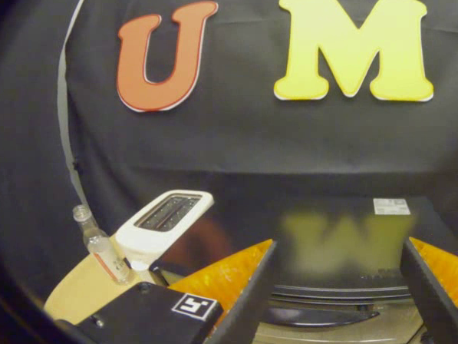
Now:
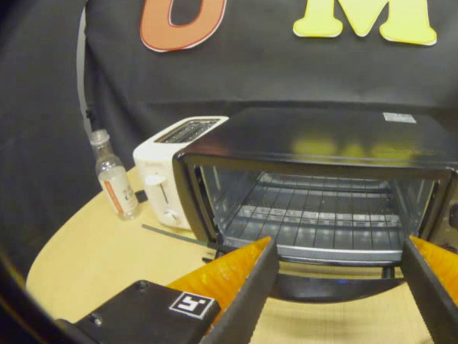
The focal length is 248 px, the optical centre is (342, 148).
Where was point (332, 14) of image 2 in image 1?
[317, 71]
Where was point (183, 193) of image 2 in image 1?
hidden
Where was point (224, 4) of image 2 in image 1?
[199, 59]
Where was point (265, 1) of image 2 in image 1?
[243, 54]
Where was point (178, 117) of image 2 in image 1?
[161, 187]
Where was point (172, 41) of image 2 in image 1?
[149, 100]
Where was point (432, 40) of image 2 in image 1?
[428, 94]
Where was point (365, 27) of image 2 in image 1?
[354, 85]
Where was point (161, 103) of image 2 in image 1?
[144, 167]
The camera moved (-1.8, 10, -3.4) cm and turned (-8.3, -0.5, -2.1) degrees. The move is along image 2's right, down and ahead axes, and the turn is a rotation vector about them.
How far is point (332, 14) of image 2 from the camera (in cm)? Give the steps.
In image 1: (317, 71)
Lens distortion: too large to triangulate
Depth ≈ 48.6 cm
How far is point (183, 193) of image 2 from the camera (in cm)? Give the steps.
In image 1: hidden, so can't triangulate
Depth ≈ 22.5 cm
